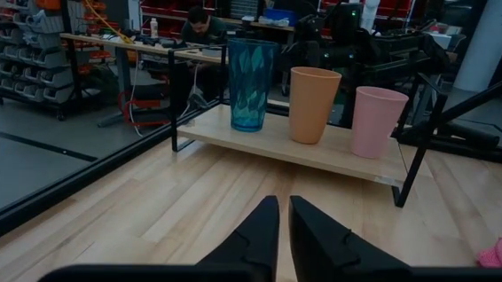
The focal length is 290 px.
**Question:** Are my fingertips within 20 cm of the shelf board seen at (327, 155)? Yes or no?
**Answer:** no

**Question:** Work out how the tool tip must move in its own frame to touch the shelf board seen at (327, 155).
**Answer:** right: 10.0 cm, then down: 10.0 cm, then forward: 36.5 cm

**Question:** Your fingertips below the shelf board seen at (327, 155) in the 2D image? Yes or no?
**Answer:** yes

